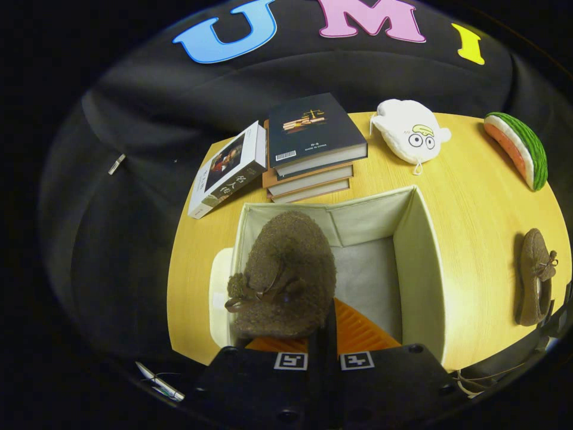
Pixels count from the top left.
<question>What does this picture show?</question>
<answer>A gripper holds a fuzzy brown shoe over an open pale storage box on a table, with books, soft toys and another brown shoe around it.</answer>
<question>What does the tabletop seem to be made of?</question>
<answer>Light-coloured wood</answer>
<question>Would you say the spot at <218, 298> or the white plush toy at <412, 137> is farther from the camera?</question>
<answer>spot at <218, 298></answer>
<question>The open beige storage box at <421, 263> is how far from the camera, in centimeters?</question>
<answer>16.3</answer>
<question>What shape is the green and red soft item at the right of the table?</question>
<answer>It is shaped like a slice of watermelon.</answer>
